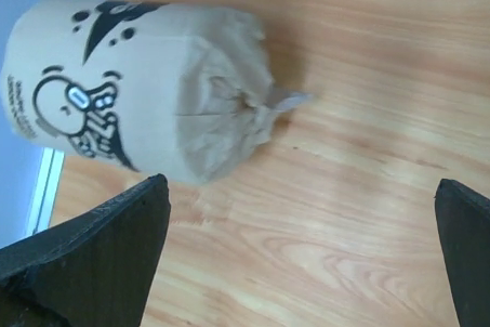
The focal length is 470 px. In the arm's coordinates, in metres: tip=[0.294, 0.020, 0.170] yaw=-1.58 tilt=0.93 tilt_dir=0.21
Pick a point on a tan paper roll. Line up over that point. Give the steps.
Tan paper roll: at (136, 87)
Going straight down, the gripper lands at: (372, 164)
Gap right in the image ≈ -0.103 m
Gap up in the image ≈ 0.041 m
Image right, in the arm's axes = (cos(yaw), sin(yaw)) = (cos(-1.58), sin(-1.58)) = (-0.009, -1.000)
Image up, in the arm's axes = (-sin(yaw), cos(yaw)) = (1.000, -0.009)
Move = gap right × image right + gap up × image up = -0.103 × (-0.009, -1.000) + 0.041 × (1.000, -0.009) = (0.042, 0.103) m
New position = tip + move = (0.294, 0.020) + (0.042, 0.103) = (0.336, 0.123) m
Length of the move = √(0.042² + 0.103²) = 0.111 m
Lined up already (within 0.02 m)? 0.111 ≥ 0.02, so no
